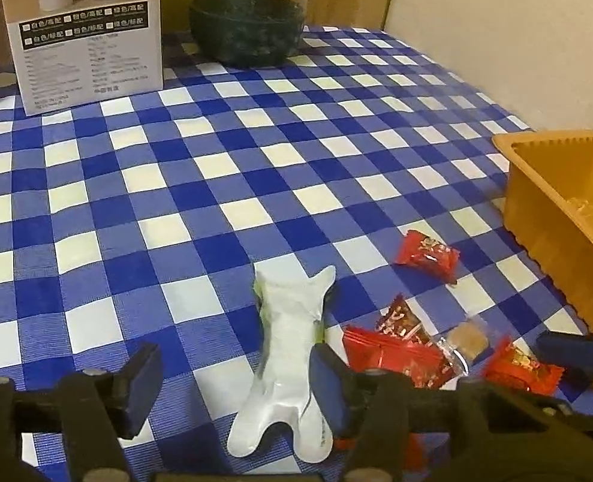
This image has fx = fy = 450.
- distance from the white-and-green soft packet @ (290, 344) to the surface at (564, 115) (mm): 447
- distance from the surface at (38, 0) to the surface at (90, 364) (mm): 281
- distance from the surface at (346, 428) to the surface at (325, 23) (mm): 611
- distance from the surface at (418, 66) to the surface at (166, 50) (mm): 323
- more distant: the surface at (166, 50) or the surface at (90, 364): surface at (166, 50)
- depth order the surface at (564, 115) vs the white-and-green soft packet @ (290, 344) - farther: surface at (564, 115)
